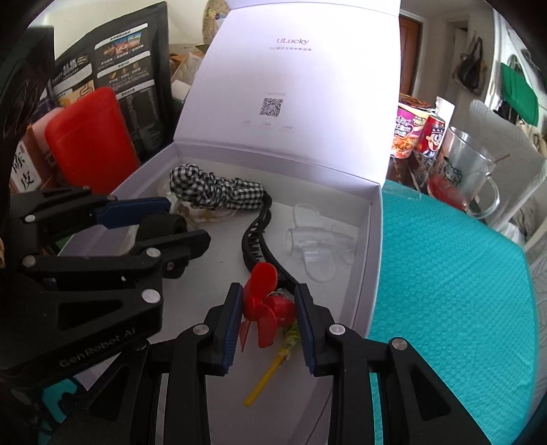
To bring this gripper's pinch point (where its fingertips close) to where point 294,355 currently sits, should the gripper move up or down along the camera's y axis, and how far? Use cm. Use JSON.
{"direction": "down", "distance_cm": 4.4}

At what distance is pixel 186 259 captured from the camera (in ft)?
0.352

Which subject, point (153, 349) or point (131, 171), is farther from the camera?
point (131, 171)

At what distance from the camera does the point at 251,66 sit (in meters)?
0.167

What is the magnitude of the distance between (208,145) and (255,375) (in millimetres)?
203

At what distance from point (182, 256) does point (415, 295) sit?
7.12 inches

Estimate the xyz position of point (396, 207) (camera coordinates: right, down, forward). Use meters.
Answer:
(0.144, -0.029, 0.205)

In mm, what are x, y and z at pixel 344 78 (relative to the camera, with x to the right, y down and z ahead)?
(67, -137, 141)

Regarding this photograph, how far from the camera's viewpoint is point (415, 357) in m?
0.052

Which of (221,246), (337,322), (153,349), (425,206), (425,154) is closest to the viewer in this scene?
(153,349)

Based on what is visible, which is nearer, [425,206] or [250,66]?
[250,66]

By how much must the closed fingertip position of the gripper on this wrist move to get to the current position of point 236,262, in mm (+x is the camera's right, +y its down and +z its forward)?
(-27, -13, 40)

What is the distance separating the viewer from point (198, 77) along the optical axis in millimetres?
188

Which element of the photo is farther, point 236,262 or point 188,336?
point 236,262

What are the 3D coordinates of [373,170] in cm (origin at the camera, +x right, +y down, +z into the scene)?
(8.4, -5.1, 14.8)

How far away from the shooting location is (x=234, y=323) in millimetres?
82

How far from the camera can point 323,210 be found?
191mm

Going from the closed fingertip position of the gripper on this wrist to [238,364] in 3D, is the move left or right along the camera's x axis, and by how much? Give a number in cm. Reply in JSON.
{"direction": "left", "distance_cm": 2.1}

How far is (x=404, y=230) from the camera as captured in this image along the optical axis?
7.31 inches

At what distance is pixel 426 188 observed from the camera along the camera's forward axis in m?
0.255

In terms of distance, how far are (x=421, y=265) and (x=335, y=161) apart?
12.7cm

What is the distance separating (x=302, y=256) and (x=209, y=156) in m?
0.137

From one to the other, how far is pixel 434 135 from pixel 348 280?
1.218ft

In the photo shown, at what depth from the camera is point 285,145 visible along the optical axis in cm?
16.8

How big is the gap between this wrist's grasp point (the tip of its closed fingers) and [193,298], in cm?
6.4

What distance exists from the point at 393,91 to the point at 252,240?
0.182 m

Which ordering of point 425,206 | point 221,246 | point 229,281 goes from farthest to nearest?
point 425,206 > point 221,246 > point 229,281
